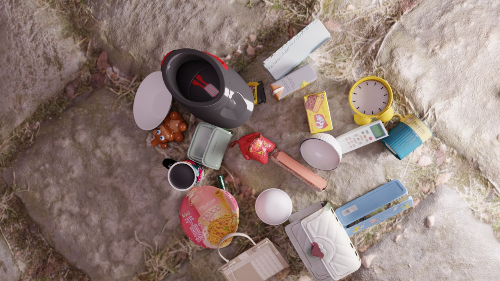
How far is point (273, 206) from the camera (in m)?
1.02
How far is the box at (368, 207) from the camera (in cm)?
102.3
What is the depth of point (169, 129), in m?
1.02
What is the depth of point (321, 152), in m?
0.97
